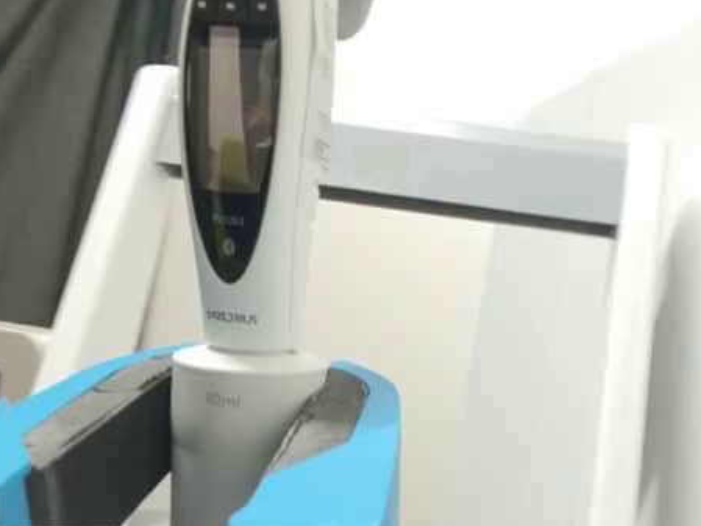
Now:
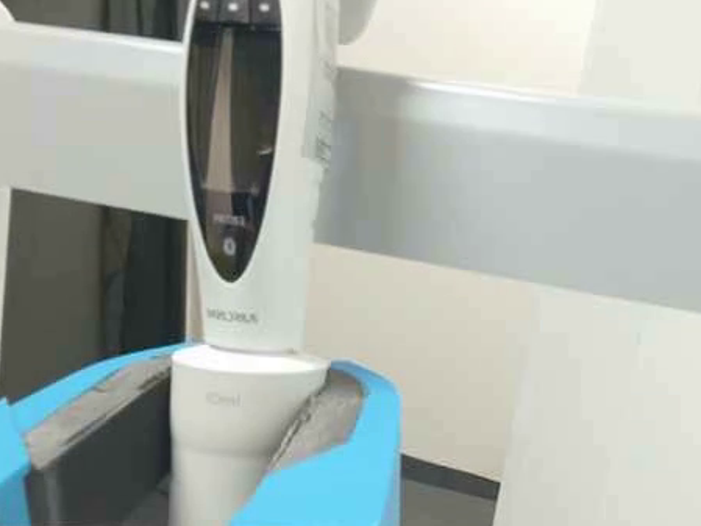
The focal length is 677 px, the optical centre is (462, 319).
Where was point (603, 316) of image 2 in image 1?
[525, 329]
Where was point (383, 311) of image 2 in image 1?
hidden
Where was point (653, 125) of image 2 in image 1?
[561, 139]
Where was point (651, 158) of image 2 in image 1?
[561, 152]
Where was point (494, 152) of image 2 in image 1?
[484, 148]
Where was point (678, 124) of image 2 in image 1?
[572, 139]
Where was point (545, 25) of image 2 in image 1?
hidden
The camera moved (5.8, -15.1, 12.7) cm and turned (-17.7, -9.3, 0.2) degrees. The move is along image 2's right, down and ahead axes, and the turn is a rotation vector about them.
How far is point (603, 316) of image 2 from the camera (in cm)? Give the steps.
Match in image 1: (525, 329)
Lens distortion: small
With the camera's turn undone = (525, 329) rotated by (17.7, 9.3, -0.2) degrees = (645, 110)
Parallax in y = 110 - 316 = -206 px
Pixels from centre = 110 - 319 = -209 px
Depth = (focal length * move down - pixels from centre * move ahead) / parallax = (677 * (-15.1) - (-209) * 12.7) / (-206) = (-10222.7 - (-2654.3)) / (-206) = -7568.4 / (-206) = 36.7 cm
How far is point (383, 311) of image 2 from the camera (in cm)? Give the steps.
Match in image 1: hidden, so can't triangulate
Estimated depth ≈ 101.6 cm
